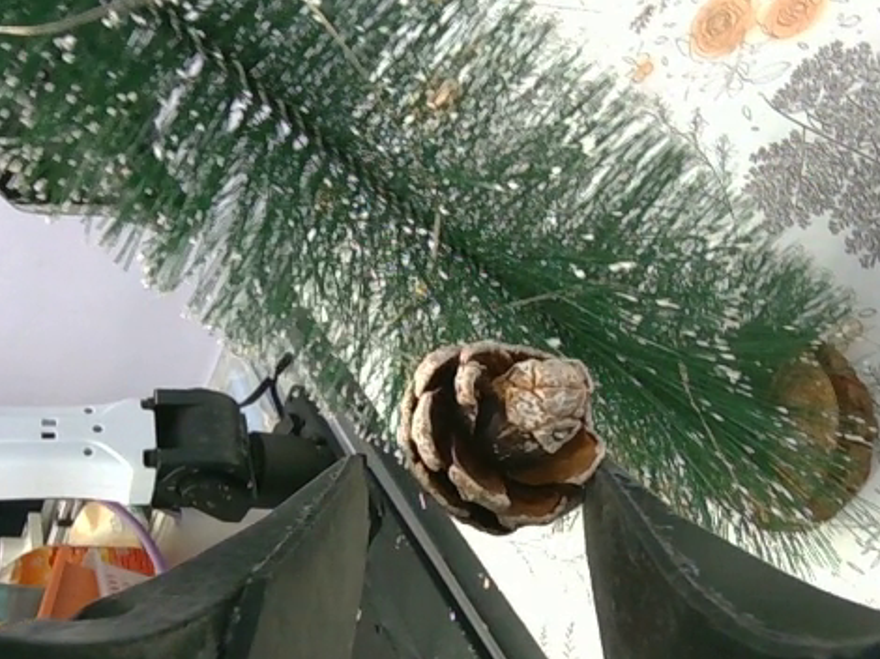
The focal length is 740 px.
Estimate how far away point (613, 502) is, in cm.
11.5
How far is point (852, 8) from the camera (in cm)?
33.1
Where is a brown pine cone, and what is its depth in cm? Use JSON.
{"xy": [498, 440], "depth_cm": 12.9}
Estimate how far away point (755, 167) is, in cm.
35.7
